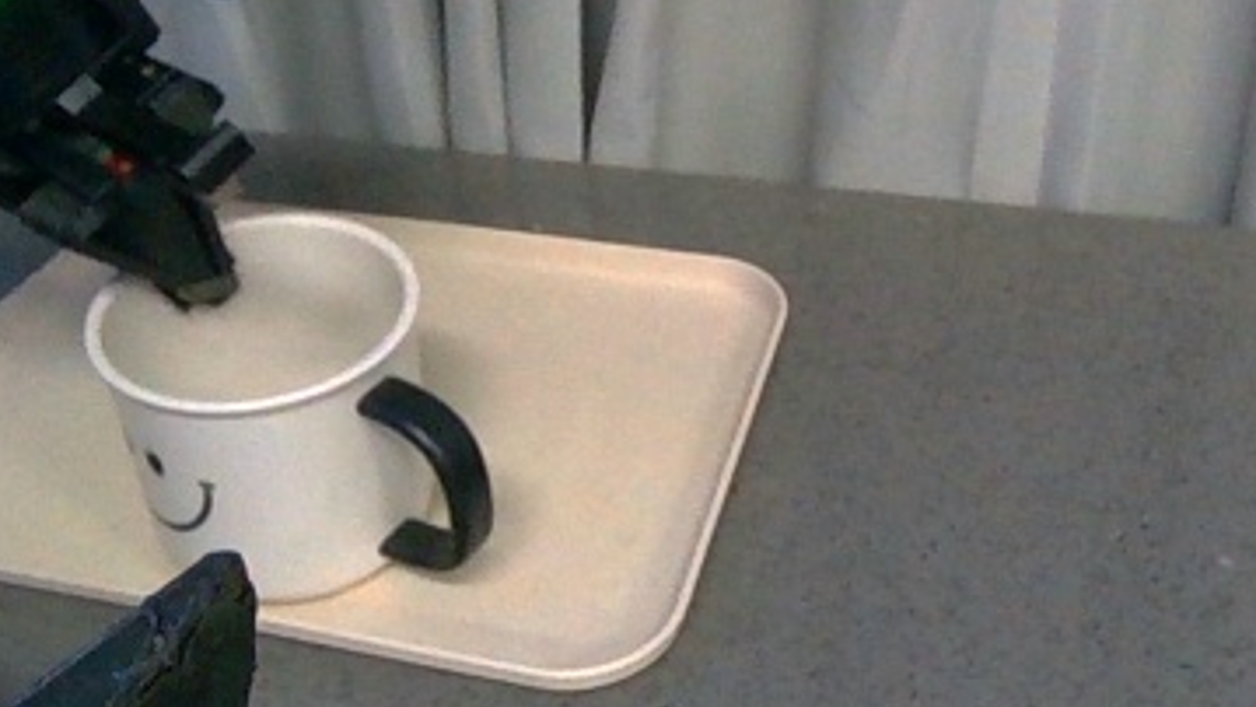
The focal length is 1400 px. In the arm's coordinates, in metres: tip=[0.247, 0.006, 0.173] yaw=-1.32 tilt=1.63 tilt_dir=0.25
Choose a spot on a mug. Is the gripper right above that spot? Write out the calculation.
Mug: at (285, 439)
Where the gripper would land: below the image
Error right in the image ≈ -0.130 m
Error up in the image ≈ 0.245 m
Image right, in the arm's axes = (cos(yaw), sin(yaw)) = (cos(-1.32), sin(-1.32)) = (0.248, -0.969)
Image up, in the arm's axes = (-sin(yaw), cos(yaw)) = (0.969, 0.248)
Move = error right × image right + error up × image up = -0.130 × (0.248, -0.969) + 0.245 × (0.969, 0.248) = (0.205, 0.187) m
New position = tip + move = (0.247, 0.006) + (0.205, 0.187) = (0.452, 0.193) m
Distance to move = √(0.205² + 0.187²) = 0.277 m
Lined up (within 0.02 m)? 0.277 ≥ 0.02, so no
